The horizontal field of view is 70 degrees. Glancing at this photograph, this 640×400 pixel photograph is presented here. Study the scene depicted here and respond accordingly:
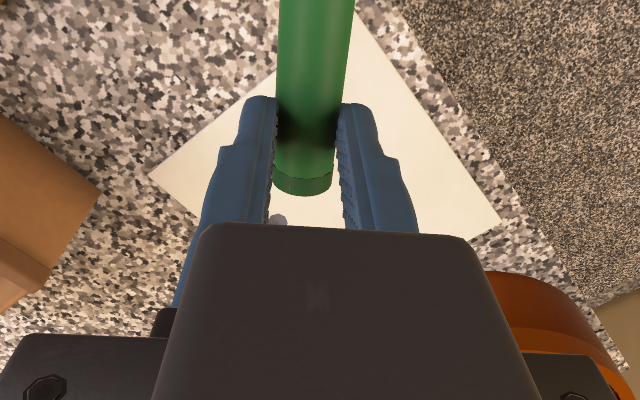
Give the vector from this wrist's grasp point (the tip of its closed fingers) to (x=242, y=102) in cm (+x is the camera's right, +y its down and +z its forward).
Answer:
(-4.5, -3.4, 12.9)

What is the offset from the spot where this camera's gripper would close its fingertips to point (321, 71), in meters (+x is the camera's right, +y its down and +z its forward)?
(0.005, -0.013, -0.019)

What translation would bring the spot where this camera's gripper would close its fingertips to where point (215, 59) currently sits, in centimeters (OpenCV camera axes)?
(-6.0, -5.8, 11.6)

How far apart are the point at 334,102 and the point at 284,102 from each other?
0.02 metres

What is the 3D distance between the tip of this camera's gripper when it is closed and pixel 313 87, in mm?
19

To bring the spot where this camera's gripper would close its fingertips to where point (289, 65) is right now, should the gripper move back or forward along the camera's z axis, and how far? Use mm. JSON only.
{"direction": "back", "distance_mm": 18}

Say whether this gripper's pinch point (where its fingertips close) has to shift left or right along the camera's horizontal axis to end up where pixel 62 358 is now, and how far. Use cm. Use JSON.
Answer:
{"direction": "left", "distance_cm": 2.8}

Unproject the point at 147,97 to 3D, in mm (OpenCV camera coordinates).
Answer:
(-111, -66, 295)

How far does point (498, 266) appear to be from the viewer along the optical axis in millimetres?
388

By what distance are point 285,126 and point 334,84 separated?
0.02 m

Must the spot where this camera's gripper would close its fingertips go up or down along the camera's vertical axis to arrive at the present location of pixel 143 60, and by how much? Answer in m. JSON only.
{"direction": "up", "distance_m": 0.057}

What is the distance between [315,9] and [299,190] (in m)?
0.07

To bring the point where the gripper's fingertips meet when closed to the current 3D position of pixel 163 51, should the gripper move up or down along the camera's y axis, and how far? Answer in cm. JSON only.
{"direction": "up", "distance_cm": 6.1}

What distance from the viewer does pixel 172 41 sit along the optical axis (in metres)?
0.28

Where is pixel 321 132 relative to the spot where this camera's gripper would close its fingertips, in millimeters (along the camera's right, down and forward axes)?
(5, 5, -6)

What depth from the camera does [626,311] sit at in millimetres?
1464

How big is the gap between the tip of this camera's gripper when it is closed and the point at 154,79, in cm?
16.4

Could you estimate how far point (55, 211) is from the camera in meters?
0.29

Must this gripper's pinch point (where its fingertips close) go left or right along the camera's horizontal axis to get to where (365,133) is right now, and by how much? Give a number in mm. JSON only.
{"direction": "right", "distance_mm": 19}

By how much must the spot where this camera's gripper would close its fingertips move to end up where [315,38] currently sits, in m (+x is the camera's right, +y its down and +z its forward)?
(0.003, -0.021, -0.026)
